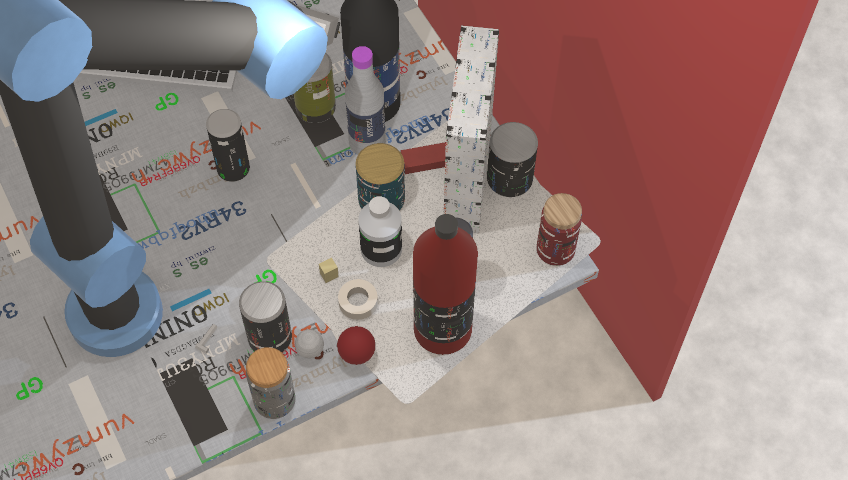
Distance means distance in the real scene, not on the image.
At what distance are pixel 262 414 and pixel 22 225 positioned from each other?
0.511 metres

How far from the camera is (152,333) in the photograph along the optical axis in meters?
2.019

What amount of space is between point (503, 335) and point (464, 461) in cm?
29.4

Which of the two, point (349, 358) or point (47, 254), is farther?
point (349, 358)

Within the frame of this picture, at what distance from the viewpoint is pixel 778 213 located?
3.027 meters

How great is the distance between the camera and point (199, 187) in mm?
2161

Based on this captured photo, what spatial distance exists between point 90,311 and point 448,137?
0.573 metres

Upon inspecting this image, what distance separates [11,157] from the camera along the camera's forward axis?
86.12 inches

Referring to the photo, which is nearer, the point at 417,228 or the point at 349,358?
the point at 349,358

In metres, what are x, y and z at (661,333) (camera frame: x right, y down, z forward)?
(0.455, 0.179, 2.600)

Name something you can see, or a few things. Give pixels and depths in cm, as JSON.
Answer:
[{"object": "block", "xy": [424, 158], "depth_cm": 216.5}, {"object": "bottle", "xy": [364, 103], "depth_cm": 206.6}]

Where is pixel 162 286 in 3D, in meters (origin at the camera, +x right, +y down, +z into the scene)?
(-0.399, 0.071, 2.073)

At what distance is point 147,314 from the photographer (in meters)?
2.010

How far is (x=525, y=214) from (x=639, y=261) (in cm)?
48.4

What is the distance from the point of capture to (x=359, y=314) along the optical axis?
2030 mm

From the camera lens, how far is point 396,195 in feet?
6.844

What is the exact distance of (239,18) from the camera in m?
1.627

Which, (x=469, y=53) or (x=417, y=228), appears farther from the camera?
(x=417, y=228)
